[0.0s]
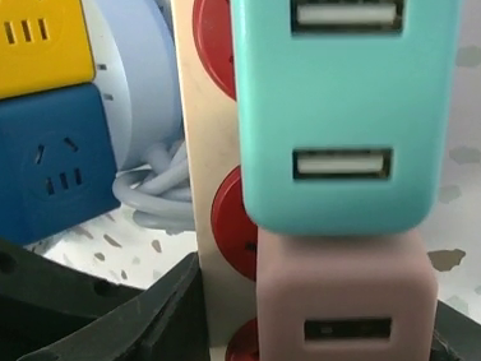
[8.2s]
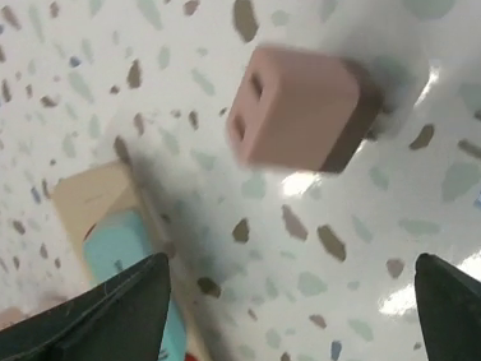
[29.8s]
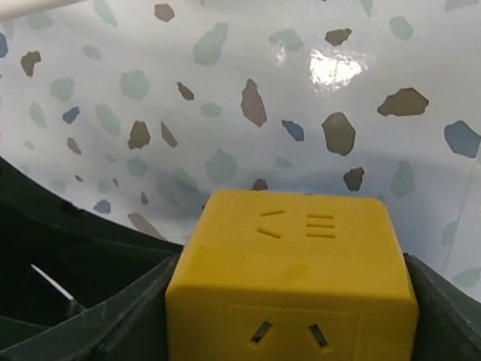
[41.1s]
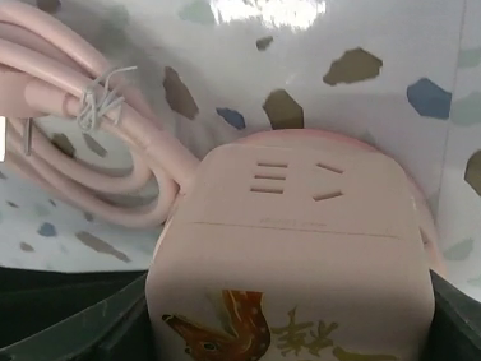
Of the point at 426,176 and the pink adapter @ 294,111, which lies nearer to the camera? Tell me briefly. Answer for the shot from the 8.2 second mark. That's the pink adapter @ 294,111.
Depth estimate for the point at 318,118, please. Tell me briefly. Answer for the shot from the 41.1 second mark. Somewhere near 17.2 centimeters.
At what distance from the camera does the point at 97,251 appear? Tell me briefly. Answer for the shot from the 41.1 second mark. 27.4 centimeters from the camera.
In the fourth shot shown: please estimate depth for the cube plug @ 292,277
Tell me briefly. I'd say 9.3 centimeters.
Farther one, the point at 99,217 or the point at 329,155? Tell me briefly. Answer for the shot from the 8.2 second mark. The point at 99,217 is the farther one.
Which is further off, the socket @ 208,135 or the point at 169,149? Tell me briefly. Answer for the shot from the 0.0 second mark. The point at 169,149 is farther.
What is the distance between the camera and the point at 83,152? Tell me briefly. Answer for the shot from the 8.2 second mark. Looks like 36.5 centimeters.
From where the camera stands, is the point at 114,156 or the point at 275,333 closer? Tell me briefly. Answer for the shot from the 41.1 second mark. The point at 275,333 is closer to the camera.
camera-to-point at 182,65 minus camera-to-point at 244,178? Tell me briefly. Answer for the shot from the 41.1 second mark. Around 6.1 centimeters deeper.
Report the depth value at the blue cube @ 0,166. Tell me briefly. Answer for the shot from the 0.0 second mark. The depth is 20.1 centimeters.
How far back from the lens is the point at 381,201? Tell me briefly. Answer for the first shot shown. 7.7 centimeters or so.
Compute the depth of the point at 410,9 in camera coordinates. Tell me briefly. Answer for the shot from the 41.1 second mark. The camera is 13.9 centimeters from the point at 410,9.
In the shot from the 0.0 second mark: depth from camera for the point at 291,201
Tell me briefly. Somewhere near 7.9 centimeters.
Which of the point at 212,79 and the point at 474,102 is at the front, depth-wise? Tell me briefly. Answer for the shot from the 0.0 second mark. That would be the point at 212,79.
